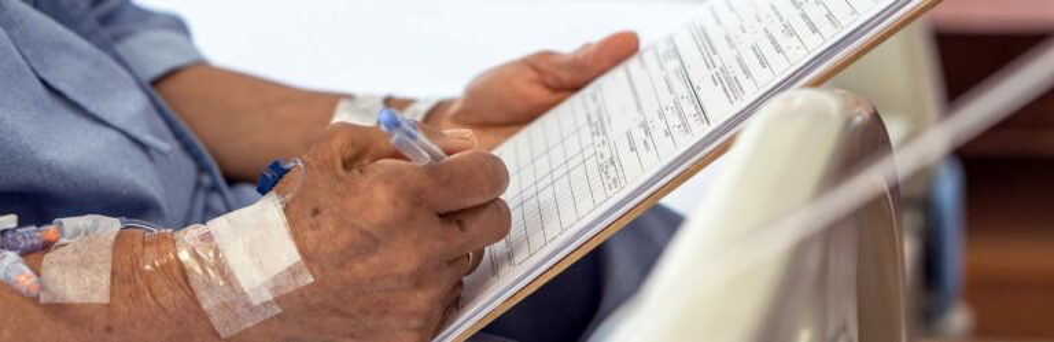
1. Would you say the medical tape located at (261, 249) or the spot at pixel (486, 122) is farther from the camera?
the spot at pixel (486, 122)
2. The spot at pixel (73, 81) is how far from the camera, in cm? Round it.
approximately 136 cm
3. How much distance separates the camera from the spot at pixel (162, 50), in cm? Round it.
approximately 158 cm
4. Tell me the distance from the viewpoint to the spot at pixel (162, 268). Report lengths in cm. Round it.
approximately 112 cm
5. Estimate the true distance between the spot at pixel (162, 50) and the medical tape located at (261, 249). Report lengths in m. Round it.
approximately 0.53 m
